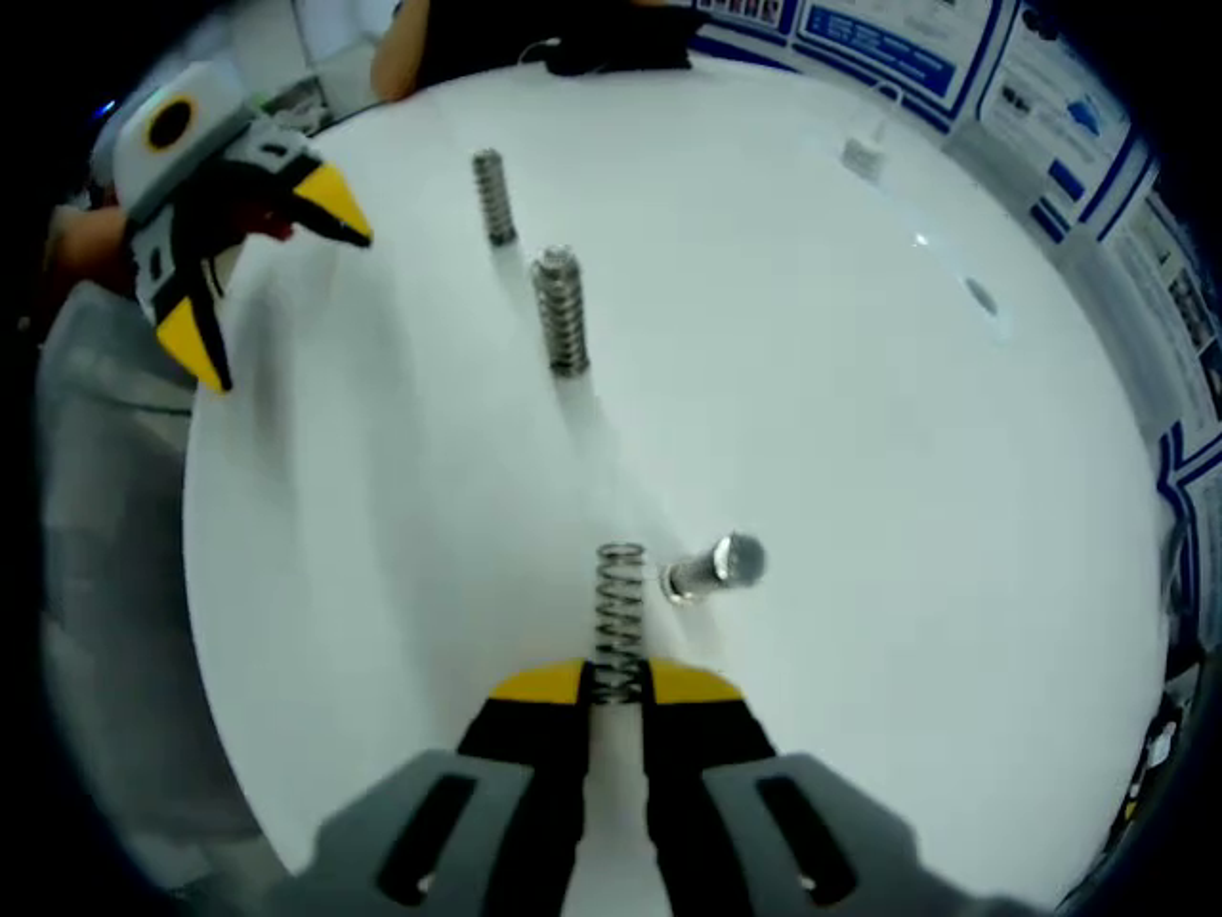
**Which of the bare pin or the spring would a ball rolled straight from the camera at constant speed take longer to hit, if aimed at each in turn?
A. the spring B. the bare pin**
A

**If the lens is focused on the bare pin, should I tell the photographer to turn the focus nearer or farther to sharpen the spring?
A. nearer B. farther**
B

